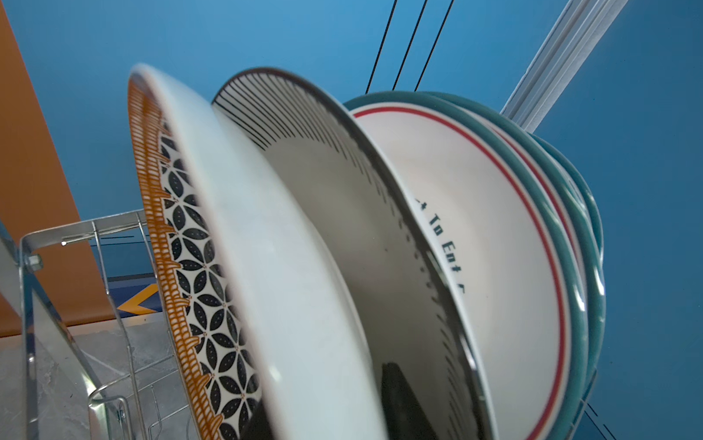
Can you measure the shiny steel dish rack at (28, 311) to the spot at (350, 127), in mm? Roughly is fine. 207
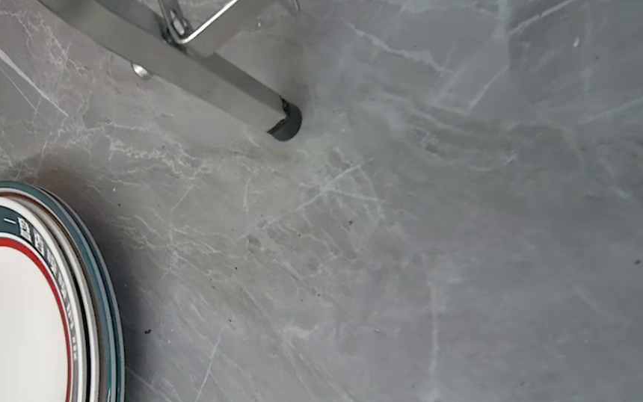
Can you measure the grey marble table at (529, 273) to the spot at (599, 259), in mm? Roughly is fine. 20
